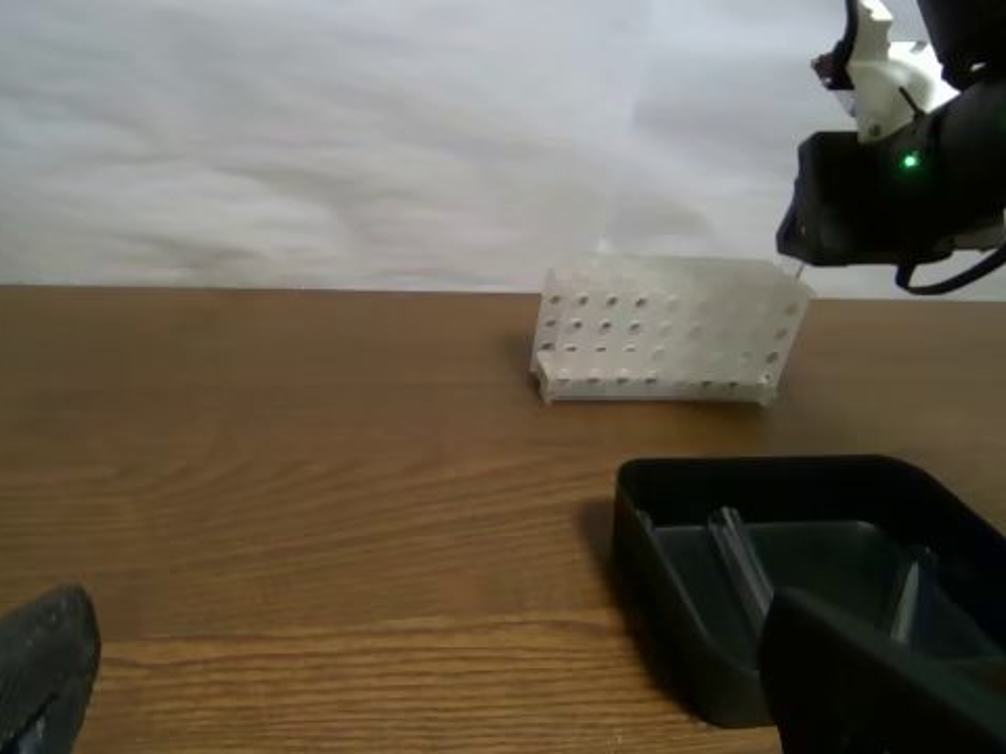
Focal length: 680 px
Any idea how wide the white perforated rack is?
That'd be about 10.4 cm.
